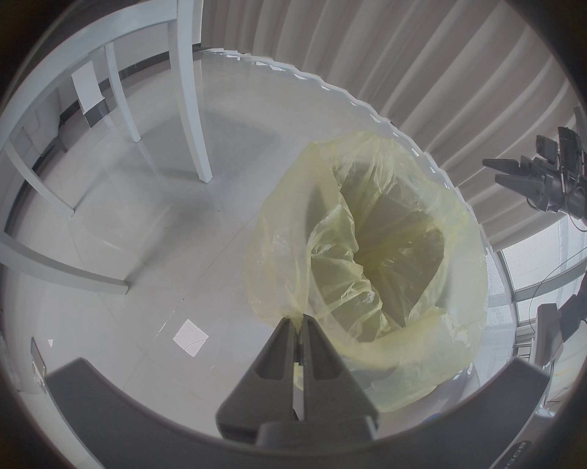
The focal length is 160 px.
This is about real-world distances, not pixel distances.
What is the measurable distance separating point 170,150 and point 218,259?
0.389 meters

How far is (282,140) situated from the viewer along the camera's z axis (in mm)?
501

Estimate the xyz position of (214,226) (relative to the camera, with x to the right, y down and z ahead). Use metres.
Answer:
(-0.184, -0.022, 0.342)

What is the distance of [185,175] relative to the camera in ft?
1.196

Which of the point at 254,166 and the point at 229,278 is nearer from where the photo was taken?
the point at 229,278

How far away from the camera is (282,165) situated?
458 mm

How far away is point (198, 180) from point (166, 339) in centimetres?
38.2

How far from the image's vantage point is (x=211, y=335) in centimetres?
26.1

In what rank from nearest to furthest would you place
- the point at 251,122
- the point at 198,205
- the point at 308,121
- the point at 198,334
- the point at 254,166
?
1. the point at 198,334
2. the point at 198,205
3. the point at 254,166
4. the point at 251,122
5. the point at 308,121

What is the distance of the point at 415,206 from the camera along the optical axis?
0.573 ft

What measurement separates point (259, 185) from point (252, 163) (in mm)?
85

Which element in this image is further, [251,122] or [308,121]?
[308,121]

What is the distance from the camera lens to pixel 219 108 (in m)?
0.498

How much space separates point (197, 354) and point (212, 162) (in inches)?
18.74

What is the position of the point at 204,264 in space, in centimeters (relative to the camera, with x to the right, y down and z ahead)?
(-19.0, 6.1, 30.8)

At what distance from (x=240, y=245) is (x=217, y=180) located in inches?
7.61

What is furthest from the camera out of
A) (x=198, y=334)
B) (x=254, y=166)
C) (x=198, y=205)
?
(x=254, y=166)

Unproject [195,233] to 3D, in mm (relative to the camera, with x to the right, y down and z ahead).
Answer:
(-223, -6, 324)

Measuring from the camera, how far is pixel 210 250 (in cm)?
32.1

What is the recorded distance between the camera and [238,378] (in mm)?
239

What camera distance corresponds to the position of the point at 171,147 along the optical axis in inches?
15.02

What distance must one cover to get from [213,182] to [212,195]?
0.042m
